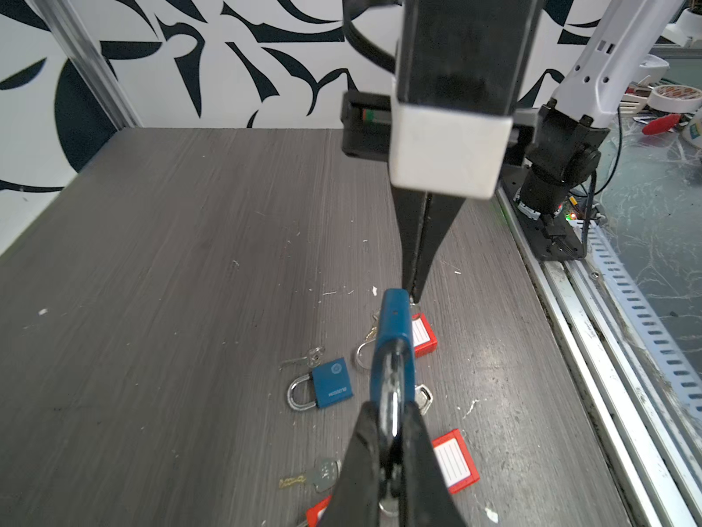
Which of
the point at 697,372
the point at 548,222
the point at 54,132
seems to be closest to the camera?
the point at 697,372

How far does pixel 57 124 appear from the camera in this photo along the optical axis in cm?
56.1

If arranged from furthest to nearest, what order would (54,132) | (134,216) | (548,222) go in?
(54,132)
(134,216)
(548,222)

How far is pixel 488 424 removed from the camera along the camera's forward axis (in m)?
0.279

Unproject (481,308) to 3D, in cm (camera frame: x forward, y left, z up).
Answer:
(35.1, -16.4, -5.3)

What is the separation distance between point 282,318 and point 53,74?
584mm

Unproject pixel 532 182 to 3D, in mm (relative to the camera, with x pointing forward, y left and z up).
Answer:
(395, -266, 110)

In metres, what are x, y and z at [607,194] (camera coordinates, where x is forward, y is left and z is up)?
(0.447, -0.440, 0.110)

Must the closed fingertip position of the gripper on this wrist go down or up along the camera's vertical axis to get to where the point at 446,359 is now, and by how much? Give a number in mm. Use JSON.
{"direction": "down", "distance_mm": 51}

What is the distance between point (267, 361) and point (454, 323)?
8.45 inches

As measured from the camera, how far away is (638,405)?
27.4 centimetres

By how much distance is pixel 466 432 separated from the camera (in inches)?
10.90

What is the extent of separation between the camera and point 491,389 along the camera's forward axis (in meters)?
0.297

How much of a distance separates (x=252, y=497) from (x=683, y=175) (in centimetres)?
79.4

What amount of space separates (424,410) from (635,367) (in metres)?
0.242

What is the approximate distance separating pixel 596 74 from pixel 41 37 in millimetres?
826

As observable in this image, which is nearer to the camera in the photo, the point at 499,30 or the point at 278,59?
the point at 499,30

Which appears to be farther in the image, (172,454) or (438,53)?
(172,454)

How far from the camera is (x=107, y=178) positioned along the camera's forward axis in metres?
0.550

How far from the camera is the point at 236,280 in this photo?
0.403 meters

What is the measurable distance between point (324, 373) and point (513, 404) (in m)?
0.195

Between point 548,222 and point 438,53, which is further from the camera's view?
point 548,222

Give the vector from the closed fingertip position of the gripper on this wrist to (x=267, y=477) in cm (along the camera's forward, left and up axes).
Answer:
(18.0, 8.2, -12.6)

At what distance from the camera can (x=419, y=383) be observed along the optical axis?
1.006ft

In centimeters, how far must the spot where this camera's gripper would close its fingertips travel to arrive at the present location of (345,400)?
22.5

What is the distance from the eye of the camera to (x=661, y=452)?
9.90 inches

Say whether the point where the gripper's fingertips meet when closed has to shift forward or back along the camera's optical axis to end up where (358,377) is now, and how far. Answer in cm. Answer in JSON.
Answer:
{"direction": "forward", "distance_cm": 22.1}
